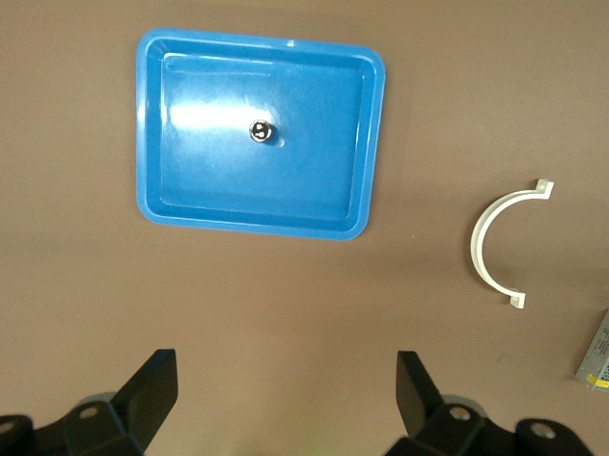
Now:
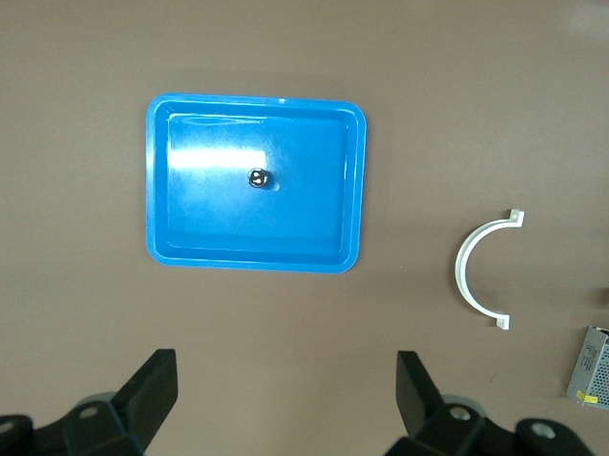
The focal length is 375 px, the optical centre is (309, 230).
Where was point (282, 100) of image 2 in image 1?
[291, 43]
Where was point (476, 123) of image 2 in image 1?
[509, 80]
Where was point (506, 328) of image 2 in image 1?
[520, 306]
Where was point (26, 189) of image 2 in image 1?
[4, 133]
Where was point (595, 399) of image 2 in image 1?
[606, 384]
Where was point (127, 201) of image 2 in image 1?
[117, 152]
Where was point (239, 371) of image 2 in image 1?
[235, 338]
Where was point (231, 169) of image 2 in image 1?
[231, 120]
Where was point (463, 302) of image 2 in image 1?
[477, 277]
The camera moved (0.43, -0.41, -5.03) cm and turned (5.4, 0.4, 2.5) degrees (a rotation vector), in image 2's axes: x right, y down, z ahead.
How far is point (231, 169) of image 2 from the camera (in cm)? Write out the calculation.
Same point in image 1: (231, 120)
Lens distortion: small
With the camera's turn undone = (231, 120) rotated by (-5.4, -0.4, -2.5) degrees = (226, 161)
Parallax in y = 161 - 169 = -8 px, too small to triangulate
Depth ≈ 59.9 cm
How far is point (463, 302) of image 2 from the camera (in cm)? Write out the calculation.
Same point in image 1: (477, 277)
Lens distortion: small
With the camera's turn undone = (477, 277) rotated by (-5.4, -0.4, -2.5) degrees = (479, 306)
Parallax in x = 479 - 463 = 16 px
Pixels from centre = 479 - 309 = 170 px
Depth = (focal length * move right - pixels from centre * move ahead) / parallax = (375 * 0.43 - 170 * (-5.03)) / 16 = (161.25 - (-855.1)) / 16 = 1016.35 / 16 = 63.5 cm
